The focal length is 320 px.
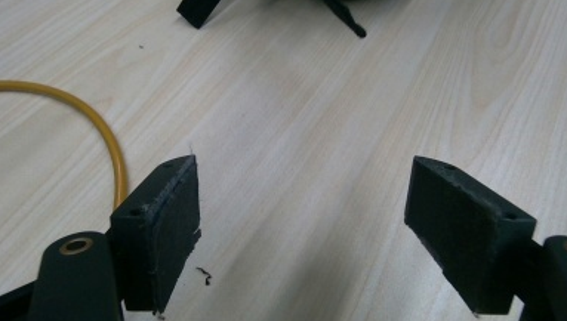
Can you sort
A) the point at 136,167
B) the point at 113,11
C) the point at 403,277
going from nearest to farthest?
1. the point at 403,277
2. the point at 136,167
3. the point at 113,11

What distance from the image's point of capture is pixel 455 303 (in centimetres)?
12.4

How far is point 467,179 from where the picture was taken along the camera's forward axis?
3.23 inches

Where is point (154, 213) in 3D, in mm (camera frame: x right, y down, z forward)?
(-28, 12, 69)

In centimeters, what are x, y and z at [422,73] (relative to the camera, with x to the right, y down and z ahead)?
(7.6, -4.8, 17.7)

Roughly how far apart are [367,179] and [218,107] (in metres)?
0.083

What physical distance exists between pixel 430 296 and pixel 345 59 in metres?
0.124

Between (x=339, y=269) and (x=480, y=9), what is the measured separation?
185 mm

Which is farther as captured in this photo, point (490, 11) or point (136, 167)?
point (490, 11)

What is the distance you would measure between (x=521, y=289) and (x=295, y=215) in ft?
0.276

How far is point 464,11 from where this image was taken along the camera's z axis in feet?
0.656

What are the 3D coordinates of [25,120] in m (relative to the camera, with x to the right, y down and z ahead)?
(-0.133, -0.021, 0.160)

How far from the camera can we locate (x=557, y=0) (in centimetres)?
20.5

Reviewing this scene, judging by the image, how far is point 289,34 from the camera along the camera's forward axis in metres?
0.190

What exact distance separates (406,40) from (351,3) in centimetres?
4.3

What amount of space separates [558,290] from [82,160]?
0.567ft

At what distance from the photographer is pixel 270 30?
191mm

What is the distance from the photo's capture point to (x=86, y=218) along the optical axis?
13.8 centimetres

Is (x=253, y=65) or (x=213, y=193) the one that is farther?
(x=253, y=65)

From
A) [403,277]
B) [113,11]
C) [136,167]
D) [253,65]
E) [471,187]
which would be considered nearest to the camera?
[471,187]

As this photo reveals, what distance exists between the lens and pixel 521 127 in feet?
0.529

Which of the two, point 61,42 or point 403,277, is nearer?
point 403,277

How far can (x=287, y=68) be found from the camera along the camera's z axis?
17.8 cm
